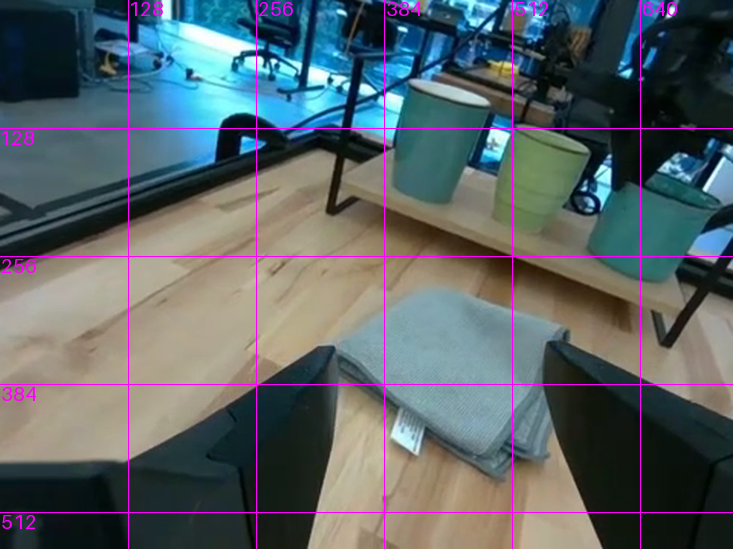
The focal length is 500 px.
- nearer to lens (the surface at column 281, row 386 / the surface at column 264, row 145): The surface at column 281, row 386
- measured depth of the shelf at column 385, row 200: 563 millimetres
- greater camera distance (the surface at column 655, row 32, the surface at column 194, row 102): The surface at column 194, row 102
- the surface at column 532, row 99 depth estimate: 1868 millimetres
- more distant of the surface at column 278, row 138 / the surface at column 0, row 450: The surface at column 278, row 138
